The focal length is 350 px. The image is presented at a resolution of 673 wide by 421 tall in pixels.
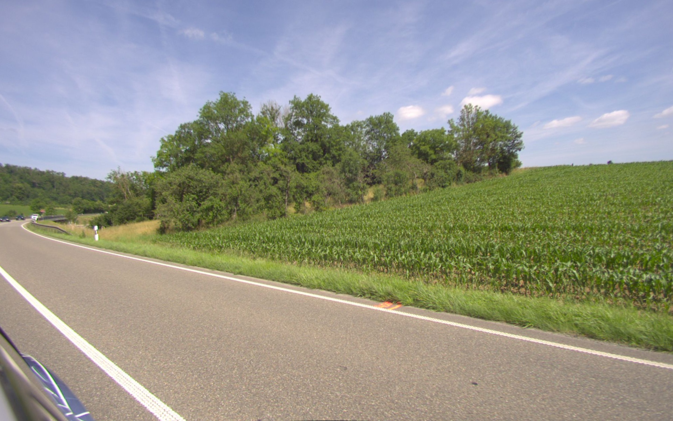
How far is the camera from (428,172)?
57.3 metres

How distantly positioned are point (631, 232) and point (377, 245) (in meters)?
9.66

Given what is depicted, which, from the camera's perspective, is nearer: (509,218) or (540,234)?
(540,234)

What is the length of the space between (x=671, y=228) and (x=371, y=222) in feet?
54.7

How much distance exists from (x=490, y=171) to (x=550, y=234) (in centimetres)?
5725

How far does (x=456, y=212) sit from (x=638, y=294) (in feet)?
59.9

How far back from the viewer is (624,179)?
3749cm

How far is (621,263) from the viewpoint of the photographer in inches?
368

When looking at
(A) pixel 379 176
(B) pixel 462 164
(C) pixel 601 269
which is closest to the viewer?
(C) pixel 601 269

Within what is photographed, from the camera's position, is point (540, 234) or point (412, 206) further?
point (412, 206)

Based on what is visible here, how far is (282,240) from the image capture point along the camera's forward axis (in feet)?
62.2

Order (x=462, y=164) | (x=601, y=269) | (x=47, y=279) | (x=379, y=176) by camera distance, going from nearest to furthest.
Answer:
1. (x=47, y=279)
2. (x=601, y=269)
3. (x=379, y=176)
4. (x=462, y=164)

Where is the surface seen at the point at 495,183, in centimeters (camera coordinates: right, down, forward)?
(2449, -370, 5202)

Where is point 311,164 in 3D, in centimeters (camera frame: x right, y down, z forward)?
(-344, -764, 6159)

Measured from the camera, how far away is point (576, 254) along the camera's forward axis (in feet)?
33.2

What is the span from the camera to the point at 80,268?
34.0ft

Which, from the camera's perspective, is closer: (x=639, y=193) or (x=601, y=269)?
(x=601, y=269)

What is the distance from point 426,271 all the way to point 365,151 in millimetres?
57138

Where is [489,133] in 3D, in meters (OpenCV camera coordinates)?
(27.85, -12.86, 61.46)

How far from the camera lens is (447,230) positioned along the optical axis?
739 inches

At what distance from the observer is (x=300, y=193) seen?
41.3m

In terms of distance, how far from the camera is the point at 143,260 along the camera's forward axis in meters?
12.2

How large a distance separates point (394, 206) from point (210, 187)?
19977 mm
